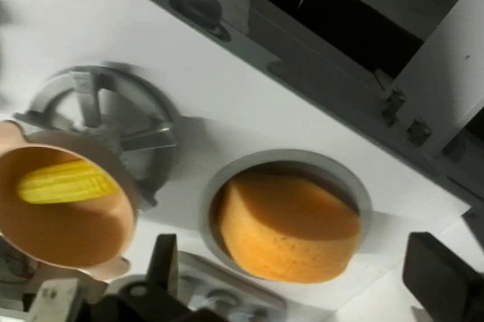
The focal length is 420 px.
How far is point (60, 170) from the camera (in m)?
0.323
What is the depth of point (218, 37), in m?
0.325
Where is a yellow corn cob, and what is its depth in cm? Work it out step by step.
Pixel: (67, 181)
Edge pixels: (62, 163), (70, 203)
Apparent size = √((70 − 62)² + (203 − 163)²) = 41 px
Real size ≈ 3.2 cm
Distance = focal length × real size ÷ apparent size = 420 × 3.2 ÷ 41 = 32.8 cm
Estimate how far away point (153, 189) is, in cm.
37.1
